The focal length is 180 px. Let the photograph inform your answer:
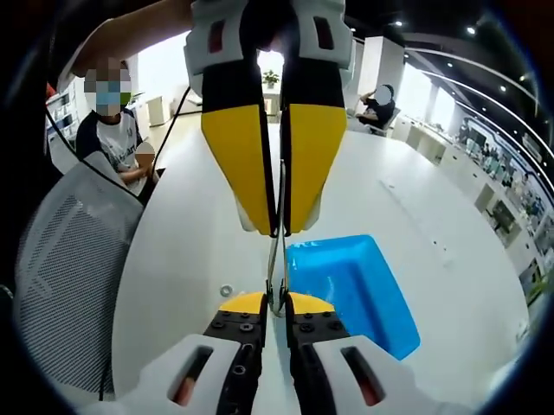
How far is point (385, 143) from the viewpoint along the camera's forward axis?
76.6 centimetres

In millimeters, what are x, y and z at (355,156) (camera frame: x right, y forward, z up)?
(256, 558, 187)

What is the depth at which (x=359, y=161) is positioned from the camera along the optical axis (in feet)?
1.74

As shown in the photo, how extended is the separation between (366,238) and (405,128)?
10.407ft

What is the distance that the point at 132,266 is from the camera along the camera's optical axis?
20.2 cm

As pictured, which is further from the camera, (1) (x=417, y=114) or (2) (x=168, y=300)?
(1) (x=417, y=114)

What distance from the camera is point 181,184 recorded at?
0.36 metres

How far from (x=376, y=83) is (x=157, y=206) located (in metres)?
4.33

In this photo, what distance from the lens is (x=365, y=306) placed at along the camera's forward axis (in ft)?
0.65

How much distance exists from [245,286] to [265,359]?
9.6 cm

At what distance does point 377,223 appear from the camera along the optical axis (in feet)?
1.06

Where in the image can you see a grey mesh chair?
(69, 259)

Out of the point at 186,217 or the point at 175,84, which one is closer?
the point at 186,217

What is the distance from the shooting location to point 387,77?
2626 mm

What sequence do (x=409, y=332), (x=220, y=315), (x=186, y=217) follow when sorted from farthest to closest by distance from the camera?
(x=186, y=217)
(x=409, y=332)
(x=220, y=315)

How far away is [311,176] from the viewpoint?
61 millimetres

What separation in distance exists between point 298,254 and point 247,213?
0.16 metres

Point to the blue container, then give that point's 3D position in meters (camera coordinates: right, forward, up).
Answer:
(355, 286), at (0.105, 0.222, -0.104)

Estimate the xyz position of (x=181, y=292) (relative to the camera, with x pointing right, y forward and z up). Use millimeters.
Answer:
(-125, 194, -104)
